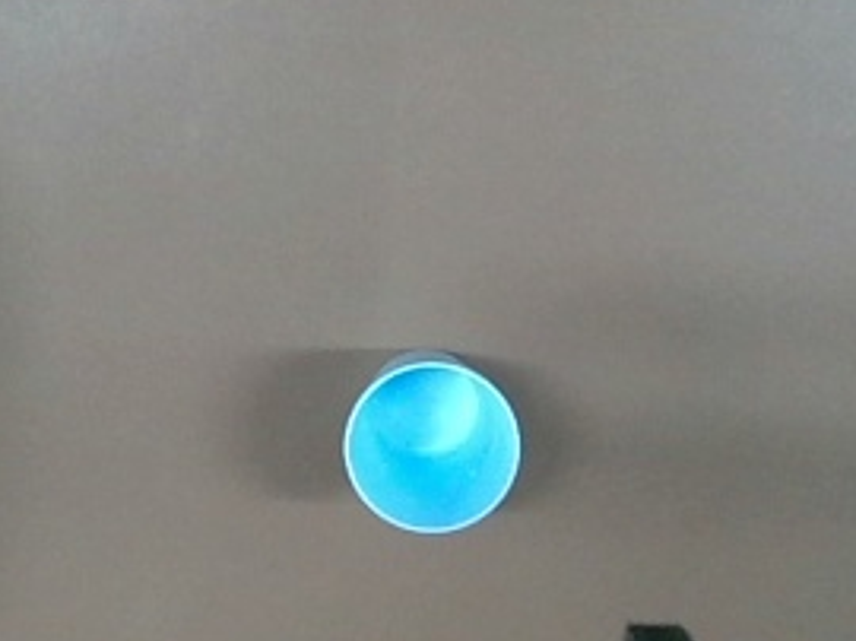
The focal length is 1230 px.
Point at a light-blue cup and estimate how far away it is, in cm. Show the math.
Location: (432, 436)
Edge pixels: (347, 442), (518, 442)
Size in pixels = 518 - 347 = 171 px
Physical size ~ 8.1 cm
Depth = focal length * physical size / size in pixels = 1230 * 8.1 / 171 = 58.3 cm
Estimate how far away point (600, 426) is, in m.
0.628
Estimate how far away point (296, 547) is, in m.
0.633
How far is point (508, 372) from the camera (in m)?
0.624
